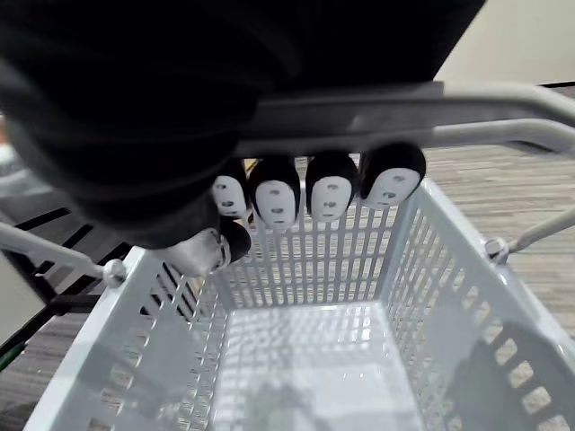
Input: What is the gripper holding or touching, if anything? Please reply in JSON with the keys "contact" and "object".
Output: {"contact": true, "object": "basket handle"}
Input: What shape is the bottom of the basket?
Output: roughly rectangular
Input: I want to know how far the slim handle bar at 485,102 is from the camera.
Output: ~6.3 centimeters
Input: Is the spot at 380,145 farther from the camera than the basket at 305,260, or is it the other way around?
Output: the basket at 305,260
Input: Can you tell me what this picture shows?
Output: A black robotic hand with pale fingertips is gripping the handle of an empty, light-coloured plastic basket with perforated sides, above a wood-look floor.
